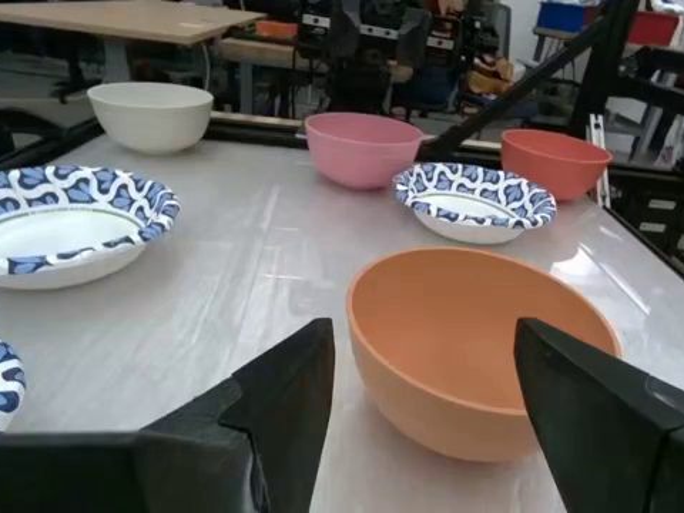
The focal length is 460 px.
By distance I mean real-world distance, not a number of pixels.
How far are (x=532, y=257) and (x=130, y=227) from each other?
42.0 centimetres

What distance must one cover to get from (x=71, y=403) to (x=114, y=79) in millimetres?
1959

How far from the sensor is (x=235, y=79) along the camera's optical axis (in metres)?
2.26

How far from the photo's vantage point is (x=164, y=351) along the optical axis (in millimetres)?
320

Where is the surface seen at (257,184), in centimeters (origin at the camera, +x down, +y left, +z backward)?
(-9.5, 11.0, -62.3)

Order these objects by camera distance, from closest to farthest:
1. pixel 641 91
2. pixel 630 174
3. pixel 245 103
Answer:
pixel 641 91 → pixel 630 174 → pixel 245 103

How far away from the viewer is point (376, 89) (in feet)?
2.25

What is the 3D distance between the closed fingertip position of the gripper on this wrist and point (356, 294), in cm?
17.2

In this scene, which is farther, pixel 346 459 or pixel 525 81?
pixel 525 81

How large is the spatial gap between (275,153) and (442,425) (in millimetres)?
617

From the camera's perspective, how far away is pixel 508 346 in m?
0.31

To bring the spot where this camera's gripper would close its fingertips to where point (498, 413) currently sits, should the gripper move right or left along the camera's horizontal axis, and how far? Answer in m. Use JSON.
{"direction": "right", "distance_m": 0.048}

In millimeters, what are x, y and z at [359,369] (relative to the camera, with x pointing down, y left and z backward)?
(61, -10, -247)

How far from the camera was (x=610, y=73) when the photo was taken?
26.64 inches

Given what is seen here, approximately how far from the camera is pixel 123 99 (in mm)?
721

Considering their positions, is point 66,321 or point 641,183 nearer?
point 66,321

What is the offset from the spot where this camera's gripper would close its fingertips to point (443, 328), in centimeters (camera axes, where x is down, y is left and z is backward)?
(3.1, -5.4, -21.9)

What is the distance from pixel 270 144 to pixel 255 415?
0.76 meters

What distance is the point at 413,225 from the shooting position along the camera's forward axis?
550mm

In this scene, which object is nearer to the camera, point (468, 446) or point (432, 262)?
point (468, 446)

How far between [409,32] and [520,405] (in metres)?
0.41

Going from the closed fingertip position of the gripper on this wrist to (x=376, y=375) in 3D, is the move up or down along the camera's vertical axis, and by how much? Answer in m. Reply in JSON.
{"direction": "down", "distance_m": 0.038}

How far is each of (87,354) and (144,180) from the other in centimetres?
22.2

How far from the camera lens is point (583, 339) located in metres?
0.26

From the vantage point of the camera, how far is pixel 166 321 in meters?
0.35

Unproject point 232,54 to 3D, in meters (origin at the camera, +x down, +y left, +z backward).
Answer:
(-0.848, 0.454, -1.993)

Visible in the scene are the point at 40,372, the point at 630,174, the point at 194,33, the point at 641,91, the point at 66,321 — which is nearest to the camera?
the point at 40,372
